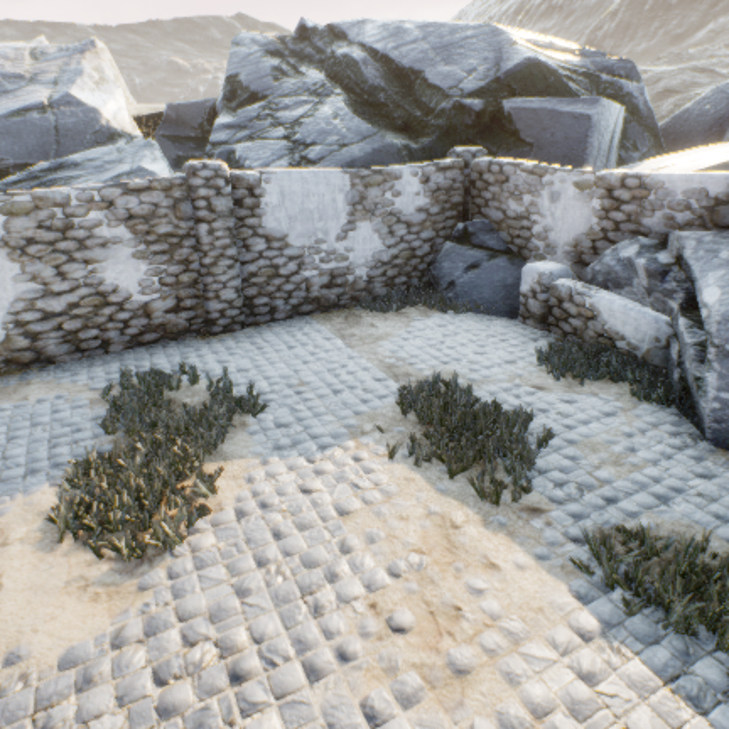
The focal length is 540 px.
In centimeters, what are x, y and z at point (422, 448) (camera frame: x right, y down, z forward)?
(69, 95, 648)

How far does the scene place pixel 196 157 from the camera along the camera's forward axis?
65.7 ft

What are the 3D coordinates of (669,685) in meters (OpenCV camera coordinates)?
(2.19, 2.28, 4.09)

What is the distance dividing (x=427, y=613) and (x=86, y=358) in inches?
305

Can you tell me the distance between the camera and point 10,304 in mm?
8915

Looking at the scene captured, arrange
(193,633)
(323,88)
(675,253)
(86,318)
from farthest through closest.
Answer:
(323,88) → (86,318) → (675,253) → (193,633)

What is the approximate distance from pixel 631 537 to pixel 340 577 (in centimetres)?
281

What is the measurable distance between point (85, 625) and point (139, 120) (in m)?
20.5

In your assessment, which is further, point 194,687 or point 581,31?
point 581,31

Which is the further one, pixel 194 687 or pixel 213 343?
pixel 213 343

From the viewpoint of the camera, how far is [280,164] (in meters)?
13.6

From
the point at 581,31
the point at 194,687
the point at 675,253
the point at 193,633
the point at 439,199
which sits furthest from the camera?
the point at 581,31

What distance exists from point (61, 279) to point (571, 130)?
37.8ft

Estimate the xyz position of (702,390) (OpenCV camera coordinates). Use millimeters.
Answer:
(4241, 299, 6749)

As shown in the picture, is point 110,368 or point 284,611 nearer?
point 284,611

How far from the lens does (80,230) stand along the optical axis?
8.95 metres

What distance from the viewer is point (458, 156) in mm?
11923

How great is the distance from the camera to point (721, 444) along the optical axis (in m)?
6.66

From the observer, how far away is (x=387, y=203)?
1136 cm

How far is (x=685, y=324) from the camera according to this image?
24.4ft

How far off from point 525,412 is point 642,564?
245cm

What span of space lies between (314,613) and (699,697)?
9.45 feet

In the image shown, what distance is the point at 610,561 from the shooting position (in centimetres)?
499
